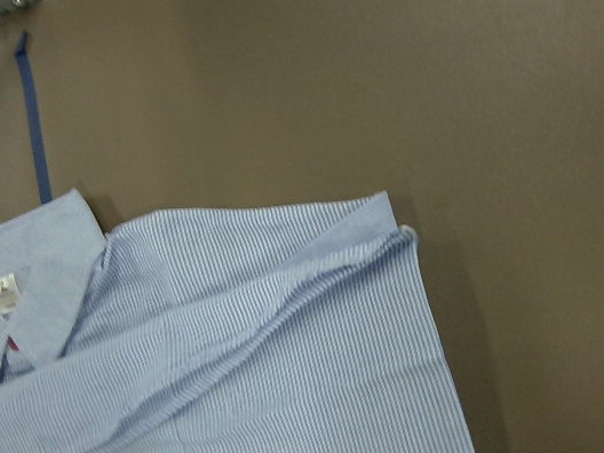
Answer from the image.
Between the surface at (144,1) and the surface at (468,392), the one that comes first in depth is the surface at (468,392).
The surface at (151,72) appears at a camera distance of 34 cm.
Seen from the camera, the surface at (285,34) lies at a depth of 31 cm.
